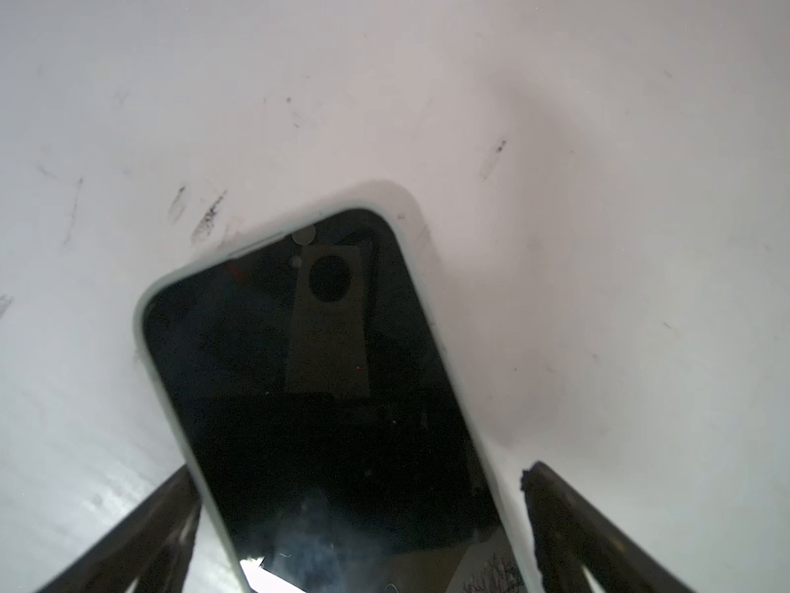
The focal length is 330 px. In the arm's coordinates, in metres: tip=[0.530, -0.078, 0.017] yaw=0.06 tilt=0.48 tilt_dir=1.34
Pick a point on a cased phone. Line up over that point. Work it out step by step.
Cased phone: pixel (326, 385)
Spot straight below the gripper: (361, 478)
Error right in the image ≈ -0.009 m
Error up in the image ≈ 0.026 m
Image right, in the arm's axes = (cos(yaw), sin(yaw)) = (cos(0.06), sin(0.06)) = (0.998, 0.060)
Image up, in the arm's axes = (-sin(yaw), cos(yaw)) = (-0.060, 0.998)
Move = error right × image right + error up × image up = -0.009 × (0.998, 0.060) + 0.026 × (-0.060, 0.998) = (-0.011, 0.025) m
New position = tip + move = (0.530, -0.078) + (-0.011, 0.025) = (0.519, -0.053) m
Distance to move = √((-0.011)² + 0.025²) = 0.027 m
Lined up before moving (within 0.02 m)? 0.027 ≥ 0.02, so no
